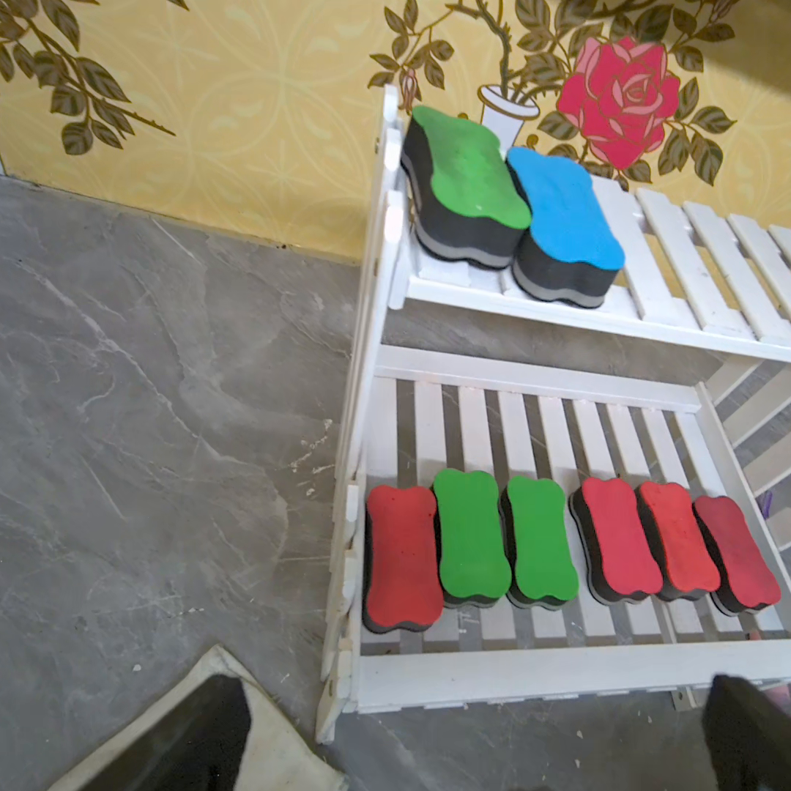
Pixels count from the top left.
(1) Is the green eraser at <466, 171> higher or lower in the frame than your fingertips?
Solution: higher
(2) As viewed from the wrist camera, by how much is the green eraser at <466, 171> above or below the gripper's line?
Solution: 85 mm up
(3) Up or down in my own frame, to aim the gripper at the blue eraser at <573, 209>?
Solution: up
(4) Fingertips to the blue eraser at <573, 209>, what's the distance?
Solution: 167 mm
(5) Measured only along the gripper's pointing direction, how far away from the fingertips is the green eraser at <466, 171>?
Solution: 137 mm
